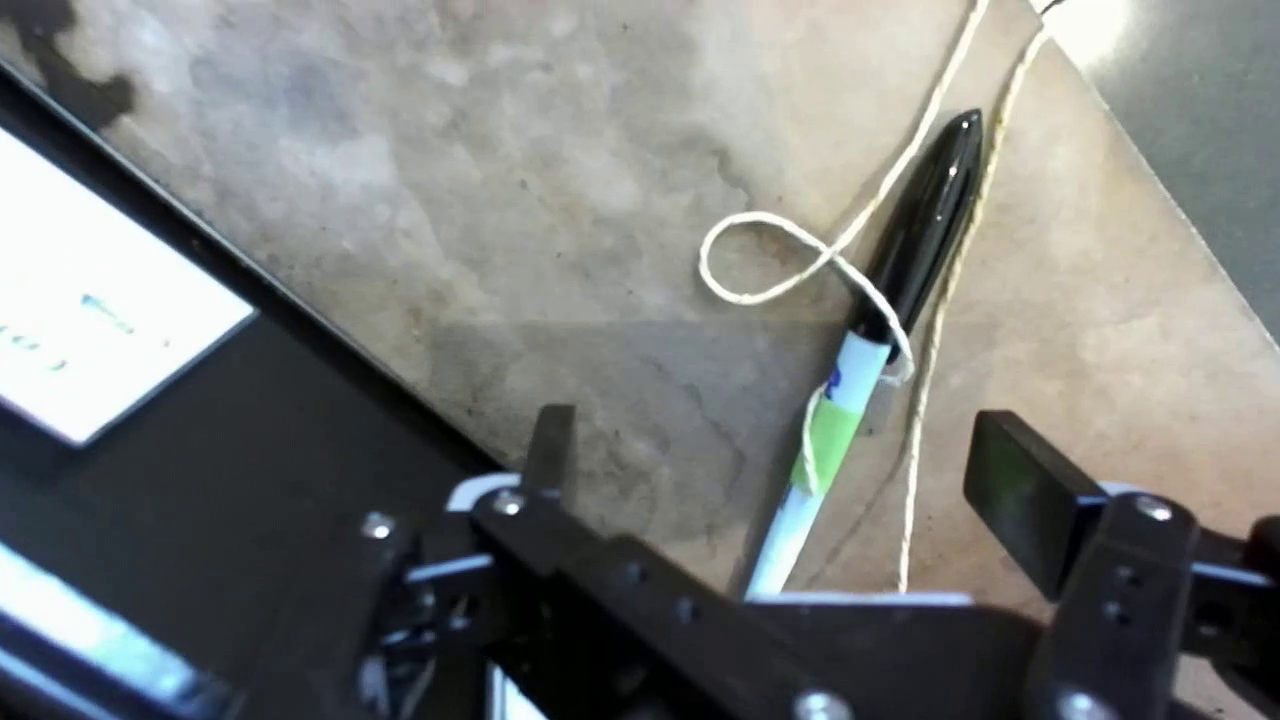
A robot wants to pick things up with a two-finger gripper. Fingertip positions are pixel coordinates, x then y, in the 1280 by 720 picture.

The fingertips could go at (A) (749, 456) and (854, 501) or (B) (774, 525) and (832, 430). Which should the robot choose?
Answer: A

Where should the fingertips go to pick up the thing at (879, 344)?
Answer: [[721, 407], [932, 434]]

